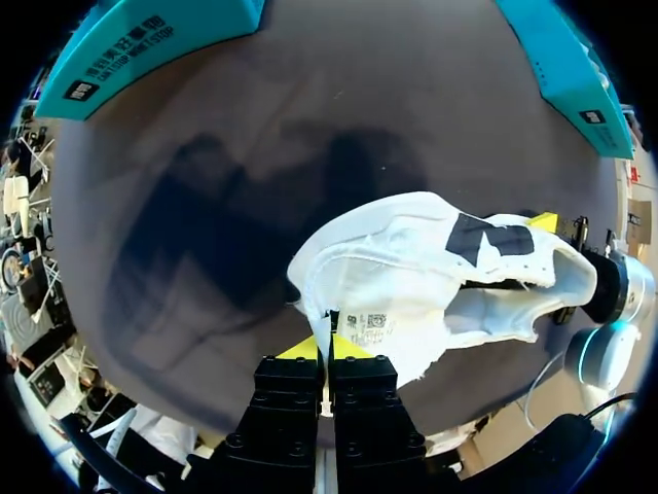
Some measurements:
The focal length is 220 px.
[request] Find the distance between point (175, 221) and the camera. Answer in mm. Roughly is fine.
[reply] 184 millimetres.
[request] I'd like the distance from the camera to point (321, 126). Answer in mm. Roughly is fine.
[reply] 166 millimetres.
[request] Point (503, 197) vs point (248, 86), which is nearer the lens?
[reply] Point (248, 86).
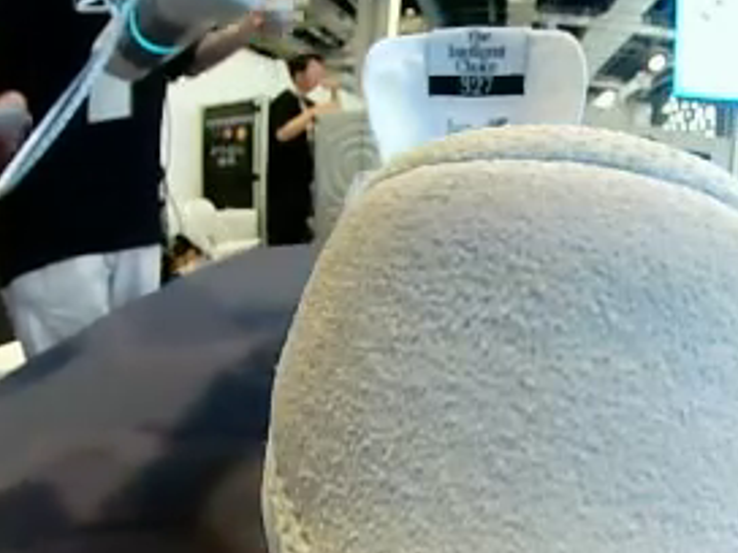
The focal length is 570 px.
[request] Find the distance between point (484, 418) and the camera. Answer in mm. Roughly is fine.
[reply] 55 millimetres.
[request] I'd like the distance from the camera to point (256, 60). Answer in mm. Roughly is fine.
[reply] 5735 millimetres.
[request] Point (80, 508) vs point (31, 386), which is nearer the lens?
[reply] Point (80, 508).
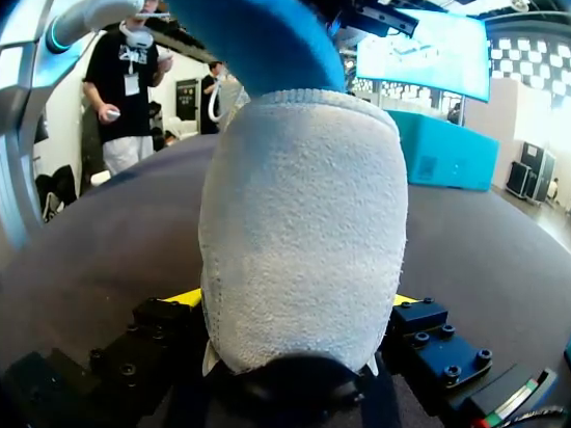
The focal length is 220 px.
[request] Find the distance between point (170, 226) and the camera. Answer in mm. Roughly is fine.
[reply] 220 millimetres.
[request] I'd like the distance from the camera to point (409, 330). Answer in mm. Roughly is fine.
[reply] 62 millimetres.
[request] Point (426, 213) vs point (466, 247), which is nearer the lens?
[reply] Point (466, 247).
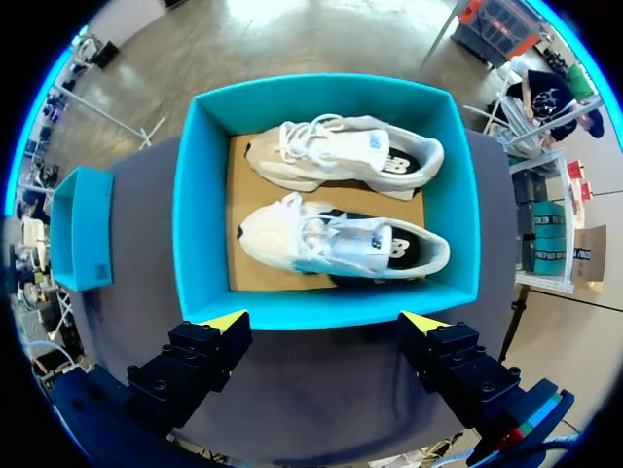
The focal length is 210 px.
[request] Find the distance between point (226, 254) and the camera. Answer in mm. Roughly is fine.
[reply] 324 millimetres.
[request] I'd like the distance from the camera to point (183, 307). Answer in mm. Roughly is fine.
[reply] 192 millimetres.
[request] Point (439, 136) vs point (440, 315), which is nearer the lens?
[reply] Point (439, 136).
